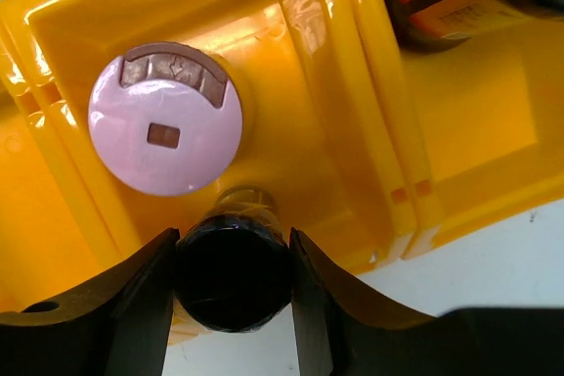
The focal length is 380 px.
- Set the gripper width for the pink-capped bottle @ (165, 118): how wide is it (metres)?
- roughly 0.046m
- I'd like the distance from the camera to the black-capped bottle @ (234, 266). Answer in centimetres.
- roughly 12.2cm
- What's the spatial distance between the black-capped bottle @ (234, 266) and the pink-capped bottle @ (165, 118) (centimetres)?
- roughly 5.0cm
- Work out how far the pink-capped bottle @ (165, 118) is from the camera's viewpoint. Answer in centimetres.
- roughly 11.4cm
